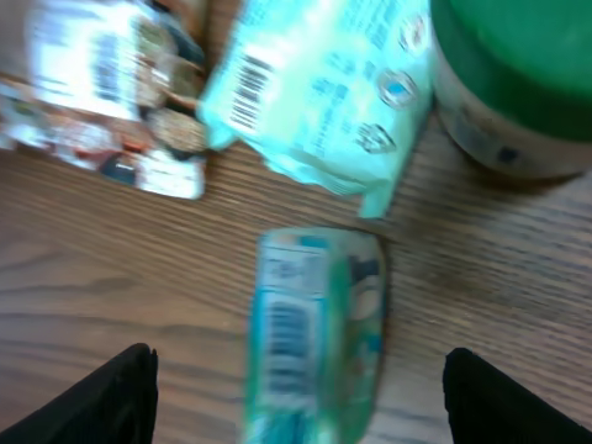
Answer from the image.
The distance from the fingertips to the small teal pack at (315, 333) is 10 mm.
